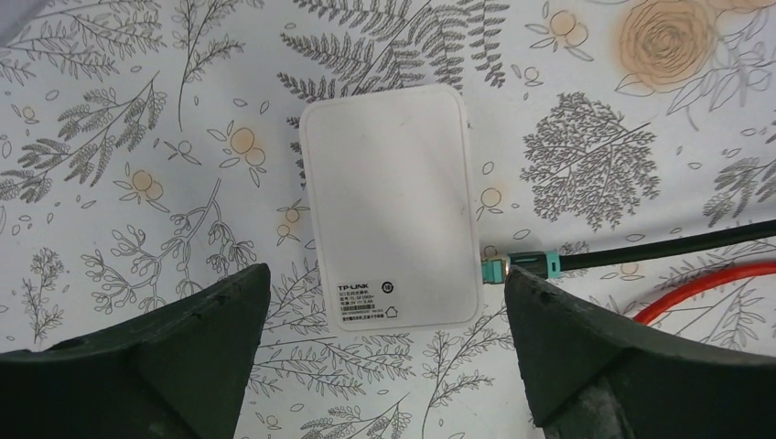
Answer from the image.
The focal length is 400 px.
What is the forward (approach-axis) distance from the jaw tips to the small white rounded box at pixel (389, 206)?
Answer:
3.1 centimetres
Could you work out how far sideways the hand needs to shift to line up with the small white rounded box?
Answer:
Right by 0.2 centimetres
